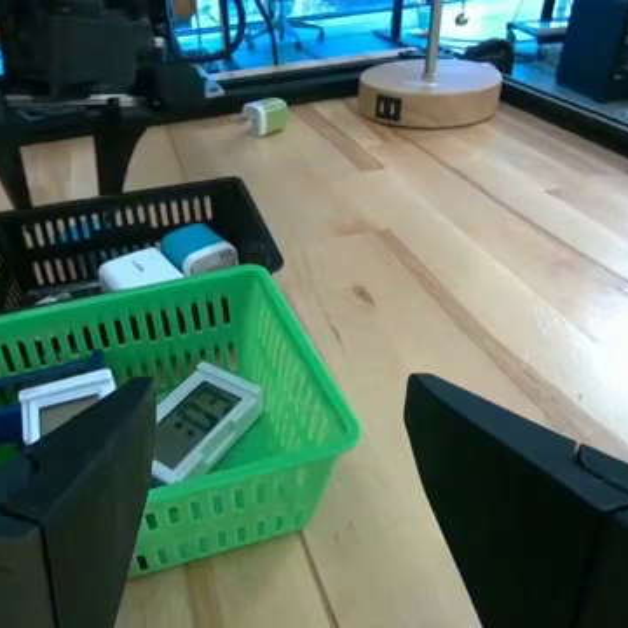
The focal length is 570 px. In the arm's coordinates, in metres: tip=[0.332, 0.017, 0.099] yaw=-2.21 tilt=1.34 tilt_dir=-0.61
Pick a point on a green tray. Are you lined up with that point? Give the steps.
Green tray: at (262, 332)
Where the gripper would land if lowered straight down: below the picture
Error right in the picture ≈ -0.010 m
Error up in the picture ≈ 0.123 m
Picture right, in the arm's axes = (cos(yaw), sin(yaw)) = (cos(-2.21), sin(-2.21)) = (-0.597, -0.803)
Picture up, in the arm's axes = (-sin(yaw), cos(yaw)) = (0.803, -0.597)
Move = error right × picture right + error up × picture up = -0.010 × (-0.597, -0.803) + 0.123 × (0.803, -0.597) = (0.105, -0.065) m
Goal = tip + move = (0.332, 0.017) + (0.105, -0.065) = (0.437, -0.048) m
Distance to move = √(0.105² + (-0.065)²) = 0.123 m
Lined up (within 0.02 m)? 0.123 ≥ 0.02, so no
